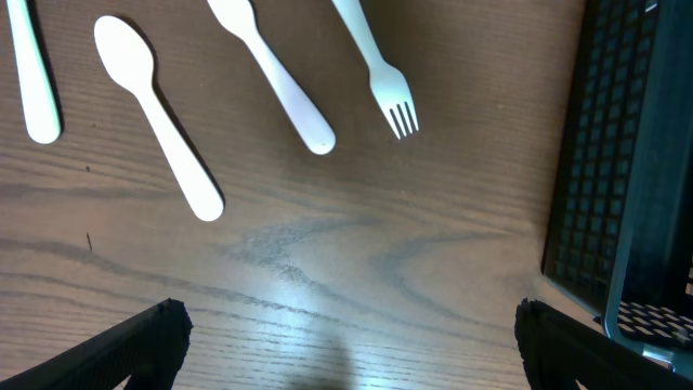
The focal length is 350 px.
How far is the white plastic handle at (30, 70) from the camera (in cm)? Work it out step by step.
True span ≈ 1.9 cm
Edges: (19, 74), (45, 67)
Span in pixels = √((45 − 19)² + (74 − 67)²) = 27 px
Depth = focal length × true span / span in pixels = 350 × 1.9 / 27 = 24.6 cm
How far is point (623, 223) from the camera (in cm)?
19.5
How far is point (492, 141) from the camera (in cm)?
27.3
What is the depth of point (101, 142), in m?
0.259
